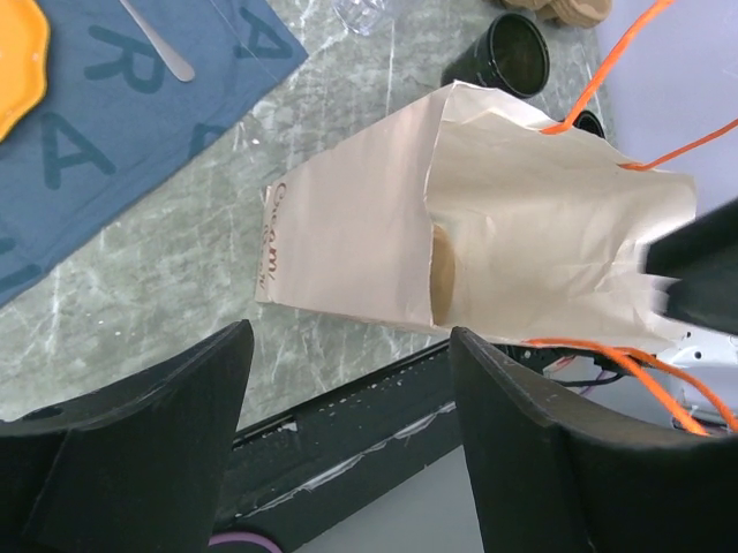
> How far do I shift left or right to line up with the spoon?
16.6 cm left.
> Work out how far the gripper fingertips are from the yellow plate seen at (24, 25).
36.5 cm.
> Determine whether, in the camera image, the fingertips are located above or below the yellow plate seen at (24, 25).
Below.
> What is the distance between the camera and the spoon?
39.1 cm.
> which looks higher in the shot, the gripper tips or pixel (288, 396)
The gripper tips.
